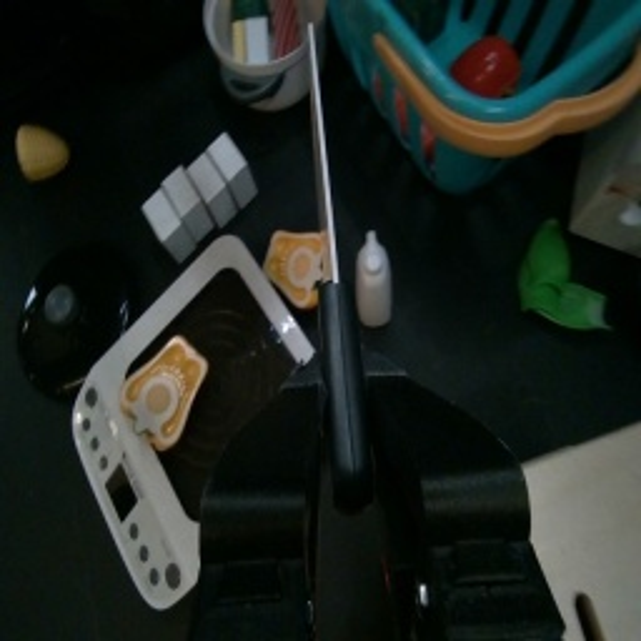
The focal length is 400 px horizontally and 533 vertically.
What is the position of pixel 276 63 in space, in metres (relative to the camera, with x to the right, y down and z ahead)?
(-0.037, -0.168, 0.329)

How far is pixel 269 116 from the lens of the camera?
38.3 cm

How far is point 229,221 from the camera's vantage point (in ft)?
1.174

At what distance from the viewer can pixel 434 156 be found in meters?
0.295

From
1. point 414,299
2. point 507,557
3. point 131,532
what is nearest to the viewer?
point 507,557

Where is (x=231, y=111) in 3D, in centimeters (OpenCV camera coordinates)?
(-8.9, -16.3, 39.0)

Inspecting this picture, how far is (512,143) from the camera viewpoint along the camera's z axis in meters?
0.215

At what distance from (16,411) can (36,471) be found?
0.156 feet

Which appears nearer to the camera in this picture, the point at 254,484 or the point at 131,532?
the point at 254,484

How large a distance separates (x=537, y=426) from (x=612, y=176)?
0.140 meters

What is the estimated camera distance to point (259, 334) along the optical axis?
29.6cm

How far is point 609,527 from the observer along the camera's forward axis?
0.566ft

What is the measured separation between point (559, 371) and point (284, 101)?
0.948ft

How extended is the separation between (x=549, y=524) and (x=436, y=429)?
0.126m

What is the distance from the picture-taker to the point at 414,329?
1.036ft

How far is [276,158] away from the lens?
0.370 metres

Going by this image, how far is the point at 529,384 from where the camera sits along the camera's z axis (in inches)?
11.64

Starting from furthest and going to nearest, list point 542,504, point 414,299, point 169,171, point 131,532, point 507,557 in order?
point 169,171 → point 414,299 → point 131,532 → point 542,504 → point 507,557

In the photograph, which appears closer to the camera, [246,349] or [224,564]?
[224,564]

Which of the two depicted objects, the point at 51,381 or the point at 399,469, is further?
the point at 51,381

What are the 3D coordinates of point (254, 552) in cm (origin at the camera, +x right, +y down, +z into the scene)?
(-1.2, 3.1, 7.2)

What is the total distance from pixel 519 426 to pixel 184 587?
25.1 cm

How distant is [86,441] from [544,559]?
30.6 cm
